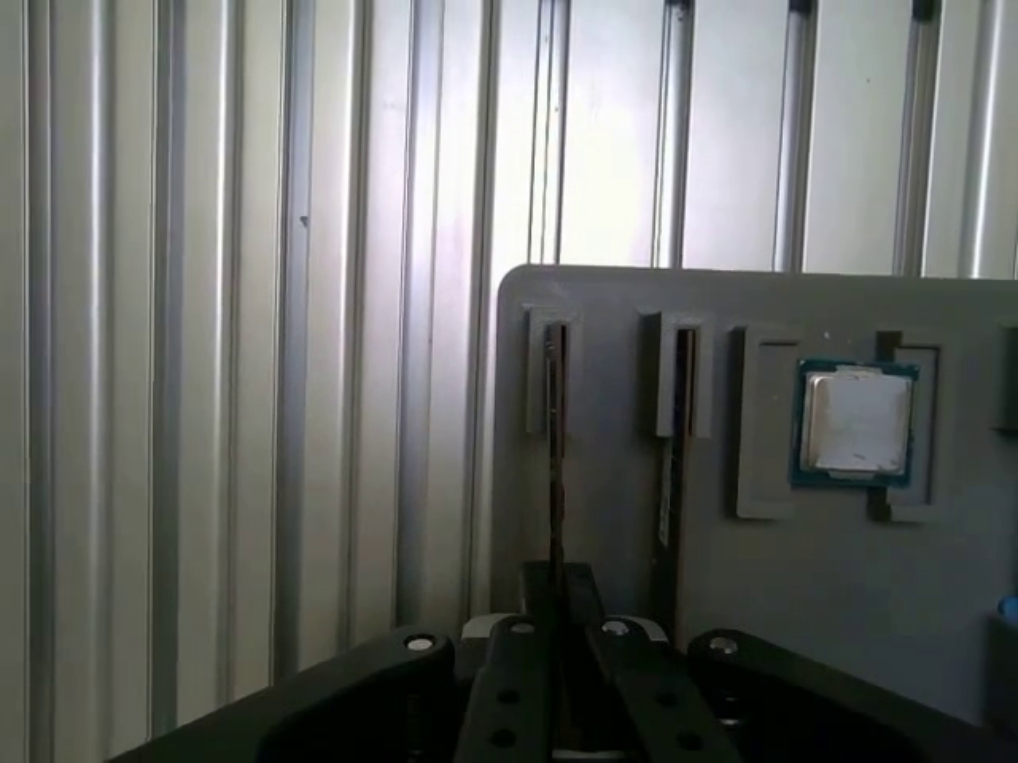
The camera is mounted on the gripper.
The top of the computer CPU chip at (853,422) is 2.0 cm above the tabletop.
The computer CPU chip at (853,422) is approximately 3.5 cm in width.
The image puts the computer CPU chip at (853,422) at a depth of 18.4 cm.
